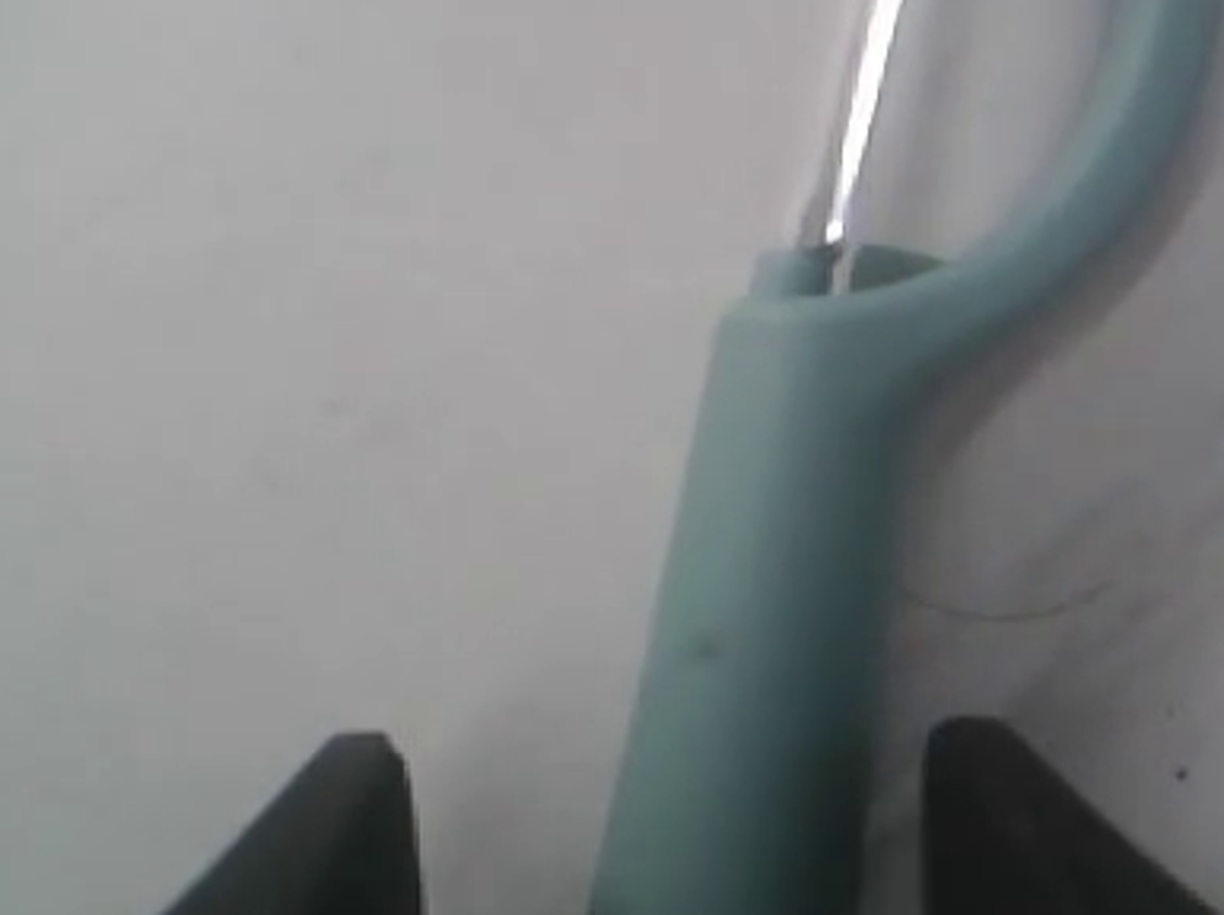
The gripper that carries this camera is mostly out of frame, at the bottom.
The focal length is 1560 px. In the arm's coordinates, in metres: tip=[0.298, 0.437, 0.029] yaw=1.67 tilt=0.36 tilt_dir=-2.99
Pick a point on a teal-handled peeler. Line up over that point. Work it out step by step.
Teal-handled peeler: pixel (742, 789)
Where the gripper would land: (663, 870)
Error right in the image ~ 0.006 m
Error up in the image ~ 0.007 m
Image right, in the arm's axes = (cos(yaw), sin(yaw)) = (cos(1.67), sin(1.67)) = (-0.099, 0.995)
Image up, in the arm's axes = (-sin(yaw), cos(yaw)) = (-0.995, -0.099)
Move = error right * image right + error up * image up = 0.006 * (-0.099, 0.995) + 0.007 * (-0.995, -0.099) = (-0.008, 0.005) m
New position = tip + move = (0.298, 0.437) + (-0.008, 0.005) = (0.290, 0.442) m
Distance to move = sqrt((-0.008)**2 + 0.005**2) = 0.009 m
Lined up already (within 0.02 m)? 0.009 < 0.02, so yes
